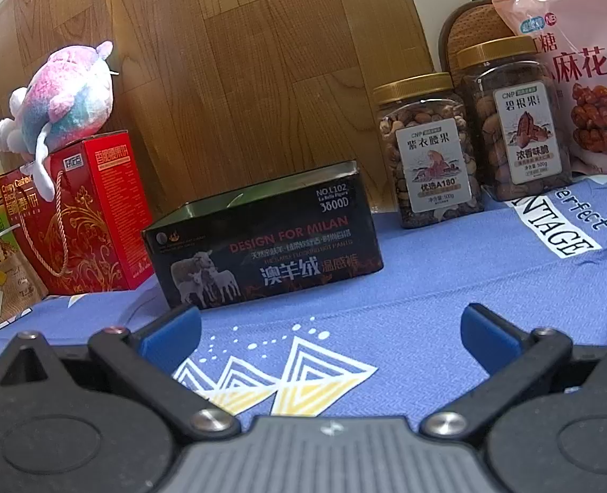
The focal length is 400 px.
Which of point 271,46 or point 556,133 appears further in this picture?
point 271,46

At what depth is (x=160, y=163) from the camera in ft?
1.732

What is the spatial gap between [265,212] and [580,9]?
375mm

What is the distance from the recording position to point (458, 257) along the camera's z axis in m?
0.288

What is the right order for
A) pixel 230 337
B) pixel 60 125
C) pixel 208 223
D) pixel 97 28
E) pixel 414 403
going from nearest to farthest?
pixel 414 403
pixel 230 337
pixel 208 223
pixel 60 125
pixel 97 28

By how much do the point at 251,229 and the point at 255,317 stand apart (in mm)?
70

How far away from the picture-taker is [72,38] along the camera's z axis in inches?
18.54

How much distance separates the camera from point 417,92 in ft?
1.178

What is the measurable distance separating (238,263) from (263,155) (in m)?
0.216

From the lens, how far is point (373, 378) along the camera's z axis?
194 mm

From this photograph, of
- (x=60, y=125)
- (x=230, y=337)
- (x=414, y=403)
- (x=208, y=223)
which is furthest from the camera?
(x=60, y=125)

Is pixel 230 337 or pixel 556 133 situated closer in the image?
pixel 230 337

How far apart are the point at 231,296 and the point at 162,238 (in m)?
0.078

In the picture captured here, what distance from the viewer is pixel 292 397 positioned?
0.199 metres

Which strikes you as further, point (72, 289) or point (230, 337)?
point (72, 289)

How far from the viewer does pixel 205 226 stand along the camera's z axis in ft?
1.049

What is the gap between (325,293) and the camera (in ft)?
1.005

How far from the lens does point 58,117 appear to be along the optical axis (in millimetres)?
378

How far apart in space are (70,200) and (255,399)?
37.0cm

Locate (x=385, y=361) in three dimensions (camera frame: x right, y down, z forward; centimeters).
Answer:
(4.3, 6.2, 20.2)

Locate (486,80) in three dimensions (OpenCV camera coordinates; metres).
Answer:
(0.177, -0.160, 0.331)

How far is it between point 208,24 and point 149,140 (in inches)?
7.14

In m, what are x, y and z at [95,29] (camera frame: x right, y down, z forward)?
(-0.317, -0.310, 0.462)
